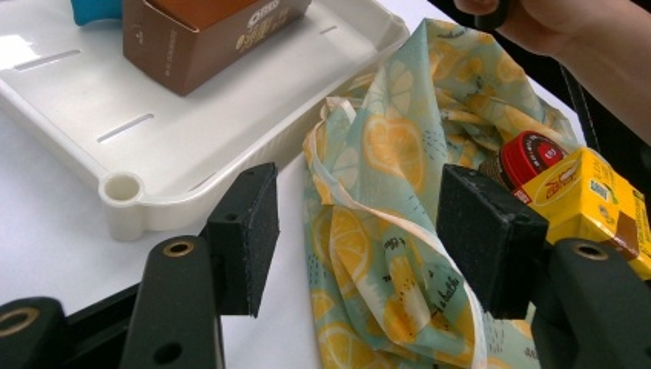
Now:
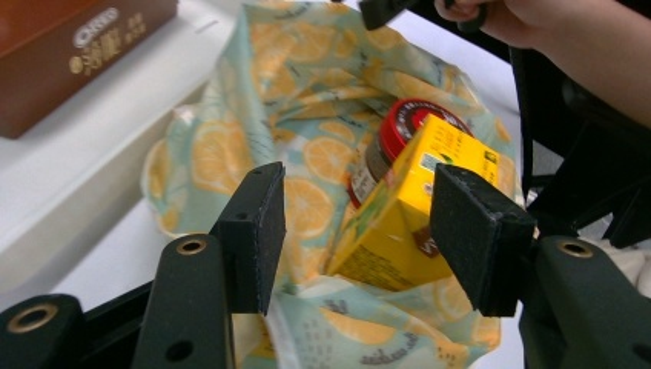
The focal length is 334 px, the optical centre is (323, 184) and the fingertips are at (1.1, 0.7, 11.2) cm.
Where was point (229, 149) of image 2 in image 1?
[390, 143]
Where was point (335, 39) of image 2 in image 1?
[459, 63]
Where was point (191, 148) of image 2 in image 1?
[363, 134]
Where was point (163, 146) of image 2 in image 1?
[321, 129]
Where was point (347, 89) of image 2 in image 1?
[456, 112]
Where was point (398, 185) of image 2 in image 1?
[566, 203]
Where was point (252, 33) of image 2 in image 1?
[428, 44]
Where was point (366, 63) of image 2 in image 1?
[479, 92]
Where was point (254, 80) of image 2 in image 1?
[431, 86]
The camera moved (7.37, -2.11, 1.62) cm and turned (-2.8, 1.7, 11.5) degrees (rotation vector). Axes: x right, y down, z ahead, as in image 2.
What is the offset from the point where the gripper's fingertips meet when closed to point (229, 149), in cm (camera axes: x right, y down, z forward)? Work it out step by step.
Match in image 1: (390, 143)
Lens distortion: small
With the camera's turn undone = (390, 143) rotated by (2.8, -1.7, -11.5) degrees = (369, 115)
Disparity in x = 369 - 229 = 140 px
Pixels from centre = 369 - 323 = 46 px
Depth = (focal length * move right - pixels from centre * move ahead) / disparity = (334 * 7.37 - 46 * 1.62) / 140 = (2461.58 - 74.52) / 140 = 2387.06 / 140 = 17.1 cm
Right of the camera = (x - centre x) * depth / focal length = (229 - 323) * 17.1 / 334 = -4.8 cm
Down from the camera = (y - centre y) * depth / focal length = (149 - 184) * 17.1 / 334 = -1.8 cm
Offset = (right, down, depth) - fingertips = (-4.8, -1.8, 17.1) - (1.1, 0.7, 11.2) = (-5.9, -2.5, 5.9) cm
Would closing now pinch that exact spot? no
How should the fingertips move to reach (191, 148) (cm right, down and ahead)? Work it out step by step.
Match in image 1: (363, 134)
Lens distortion: small
With the camera's turn undone = (363, 134) rotated by (2.8, -1.7, -11.5) degrees = (341, 111)
Disparity in x = 341 - 191 = 150 px
Pixels from centre = 341 - 323 = 18 px
Depth = (focal length * move right - pixels from centre * move ahead) / disparity = (334 * 7.37 - 18 * 1.62) / 150 = (2461.58 - 29.16) / 150 = 2432.42 / 150 = 16.2 cm
Right of the camera = (x - centre x) * depth / focal length = (191 - 323) * 16.2 / 334 = -6.4 cm
Down from the camera = (y - centre y) * depth / focal length = (148 - 184) * 16.2 / 334 = -1.7 cm
Offset = (right, down, depth) - fingertips = (-6.4, -1.7, 16.2) - (1.1, 0.7, 11.2) = (-7.5, -2.4, 5.0) cm
Would closing now pinch that exact spot? no
